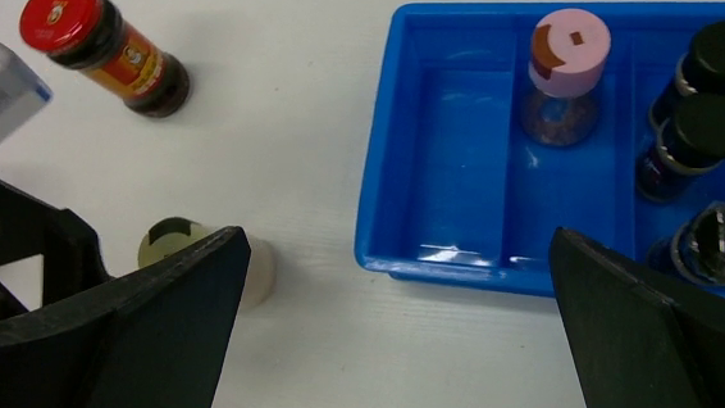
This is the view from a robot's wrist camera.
How far forward, along the gripper's axis, is the tiny black-capped jar at (705, 132) from the tips of the jaws? around 11.5cm
How far to go forward till I'm level with the pink-capped jar at (571, 39)? around 18.0cm
how far away is the blue plastic tray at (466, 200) from the camera in this shot around 39.9cm
The blue plastic tray - right of the hand or not? Reply YES or NO. YES
